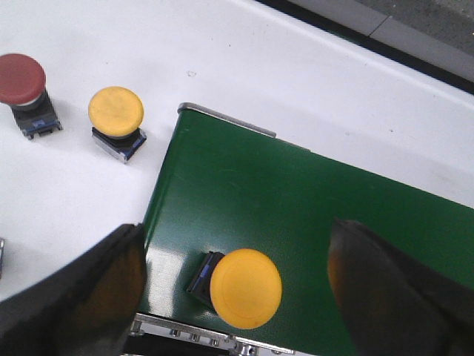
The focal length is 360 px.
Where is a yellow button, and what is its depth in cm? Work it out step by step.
Position in the image: (244, 288)
Edges: (220, 317), (262, 252)
Apparent span = sqrt((262 - 220)^2 + (317 - 252)^2) = 77 px
Actual span ≈ 3.7 cm
Distance from the camera = focal length * actual span / apparent span = 360 * 3.7 / 77 = 17.3 cm
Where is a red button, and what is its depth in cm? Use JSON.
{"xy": [21, 78], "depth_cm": 25.4}
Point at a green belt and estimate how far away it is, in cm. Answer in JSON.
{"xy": [296, 201], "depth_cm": 28.8}
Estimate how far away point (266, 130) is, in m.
0.296
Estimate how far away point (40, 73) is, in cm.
25.9
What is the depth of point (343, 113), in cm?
40.4
